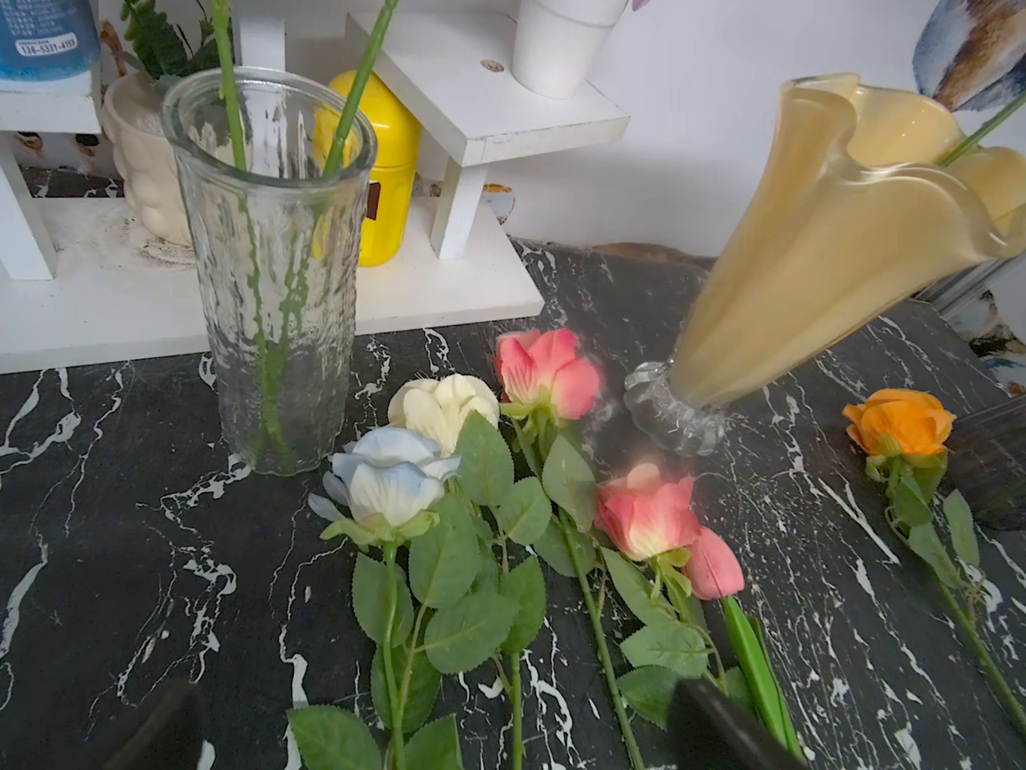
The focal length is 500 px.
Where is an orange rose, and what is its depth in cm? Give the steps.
Position in the image: (900, 422)
Opposite edges: (899, 390), (899, 454)
Size in the image = 454 - 390 = 64 px
Actual size: about 5.3 cm
Distance from the camera = focal length * actual size / size in the image = 500 * 5.3 / 64 = 41.4 cm
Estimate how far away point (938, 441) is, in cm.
42.4
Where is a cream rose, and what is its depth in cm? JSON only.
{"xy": [434, 404], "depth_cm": 32.2}
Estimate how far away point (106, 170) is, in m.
0.454
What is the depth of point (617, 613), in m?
0.325
